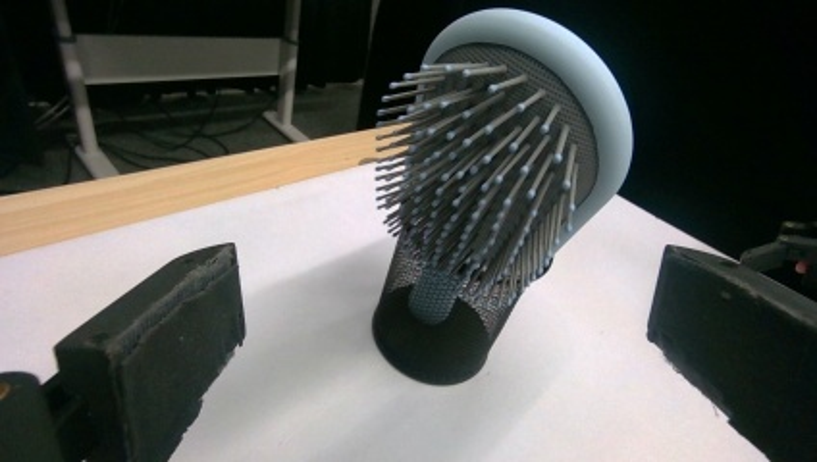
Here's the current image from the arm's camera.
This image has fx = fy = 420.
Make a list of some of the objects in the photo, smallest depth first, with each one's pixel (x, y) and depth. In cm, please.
1. black mesh pen holder: [434, 326], 24.3 cm
2. white metal stand: [85, 58], 125.1 cm

